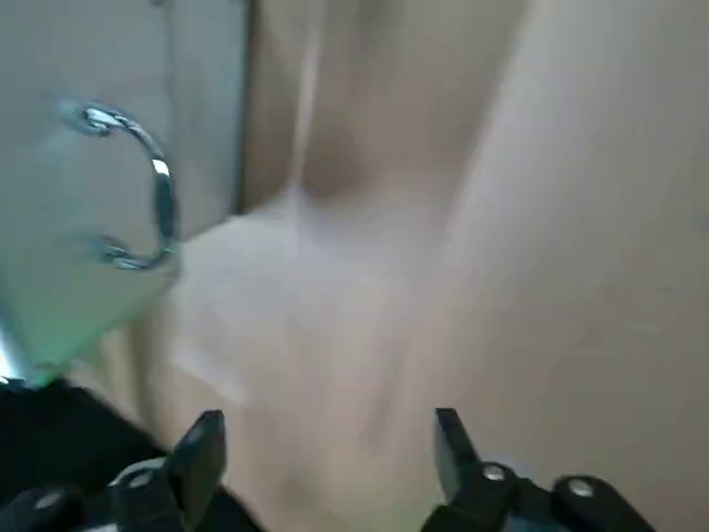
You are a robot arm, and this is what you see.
| nearer to lens (the spot at (648, 30) / the spot at (362, 102)) | the spot at (648, 30) |
| further back: the spot at (647, 215) or the spot at (264, 495) | the spot at (264, 495) |
| sensor-to-spot at (95, 36) distance | 269 mm |
| camera-to-spot at (593, 183) distance | 309 mm |
| the spot at (324, 472) camera distance | 640 mm |
| the spot at (648, 30) ↔ the spot at (593, 183) distance | 97 mm |
